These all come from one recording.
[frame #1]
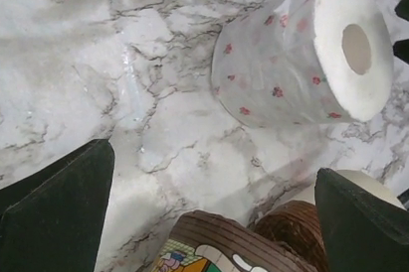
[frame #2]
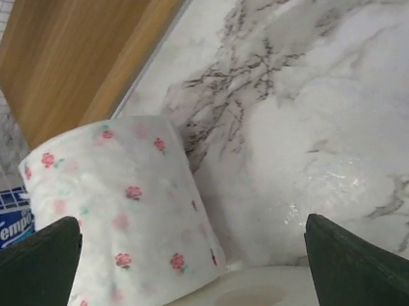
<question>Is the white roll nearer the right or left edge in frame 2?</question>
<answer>left</answer>
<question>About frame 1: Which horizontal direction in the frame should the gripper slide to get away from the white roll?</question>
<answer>left</answer>
